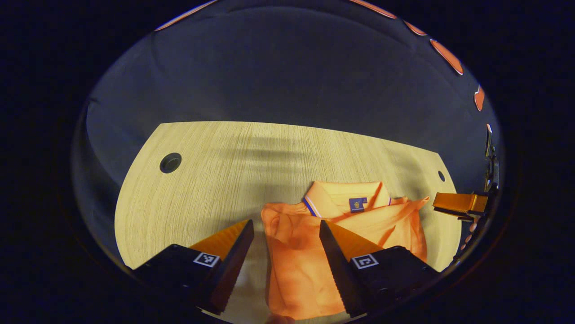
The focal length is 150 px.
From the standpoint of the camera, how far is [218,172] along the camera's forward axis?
0.243 metres

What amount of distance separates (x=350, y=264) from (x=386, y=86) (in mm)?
321

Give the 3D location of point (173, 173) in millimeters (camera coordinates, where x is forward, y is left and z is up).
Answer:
(223, 231, -20)

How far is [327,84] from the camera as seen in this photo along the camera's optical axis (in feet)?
0.728

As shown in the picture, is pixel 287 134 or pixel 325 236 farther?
pixel 287 134

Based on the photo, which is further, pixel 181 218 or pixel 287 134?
pixel 287 134

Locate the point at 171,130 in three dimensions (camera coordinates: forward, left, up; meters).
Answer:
(0.298, 0.328, 0.111)

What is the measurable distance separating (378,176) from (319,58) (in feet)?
0.971

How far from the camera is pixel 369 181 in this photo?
26.9 centimetres

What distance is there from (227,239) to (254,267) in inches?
4.05

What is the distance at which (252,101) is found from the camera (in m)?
0.266

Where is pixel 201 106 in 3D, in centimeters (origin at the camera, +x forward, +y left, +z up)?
(26.4, 20.0, 15.4)

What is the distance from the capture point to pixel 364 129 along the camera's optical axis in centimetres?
33.2

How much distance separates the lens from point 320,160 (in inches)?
11.42

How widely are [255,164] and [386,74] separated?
325mm

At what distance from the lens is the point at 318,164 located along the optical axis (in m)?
0.282

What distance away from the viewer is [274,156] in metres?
0.282

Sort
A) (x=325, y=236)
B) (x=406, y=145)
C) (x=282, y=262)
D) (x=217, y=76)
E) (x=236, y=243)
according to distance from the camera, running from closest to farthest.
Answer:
(x=236, y=243) → (x=325, y=236) → (x=282, y=262) → (x=217, y=76) → (x=406, y=145)

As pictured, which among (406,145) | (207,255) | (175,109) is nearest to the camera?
(207,255)

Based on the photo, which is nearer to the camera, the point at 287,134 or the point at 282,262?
the point at 282,262

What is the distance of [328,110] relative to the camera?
0.284 meters

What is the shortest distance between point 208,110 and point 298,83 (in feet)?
0.701

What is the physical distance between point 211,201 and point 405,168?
47.5cm
